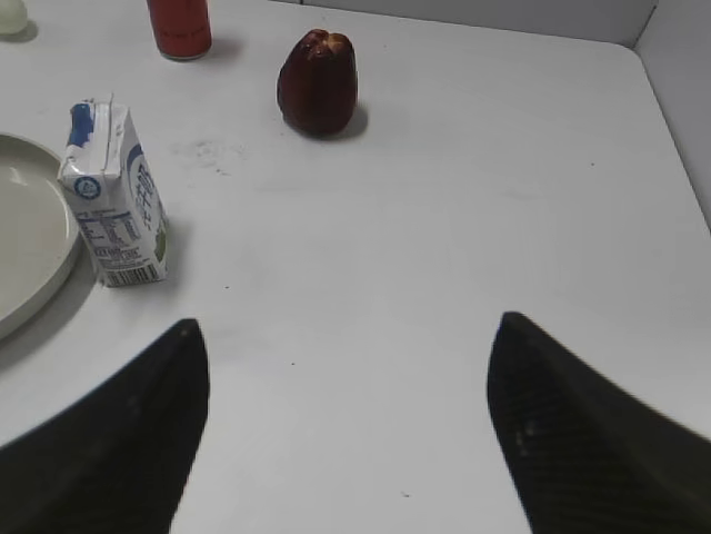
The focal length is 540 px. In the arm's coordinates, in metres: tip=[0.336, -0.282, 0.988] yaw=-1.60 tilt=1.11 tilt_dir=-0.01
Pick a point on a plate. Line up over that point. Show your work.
Plate: pixel (38, 225)
Where the gripper would land: below the image
Offset right in the image ≈ -0.222 m
Offset up in the image ≈ 0.202 m
Image right, in the arm's axes = (cos(yaw), sin(yaw)) = (cos(-1.60), sin(-1.60)) = (-0.029, -1.000)
Image up, in the arm's axes = (-sin(yaw), cos(yaw)) = (1.000, -0.029)
Move = offset right · image right + offset up · image up = -0.222 · (-0.029, -1.000) + 0.202 · (1.000, -0.029) = (0.208, 0.216) m
Target = tip + move = (0.336, -0.282) + (0.208, 0.216) = (0.544, -0.066) m
Length of the move = √(0.208² + 0.216²) = 0.300 m
Lined up before moving (within 0.02 m)? 0.300 ≥ 0.02, so no
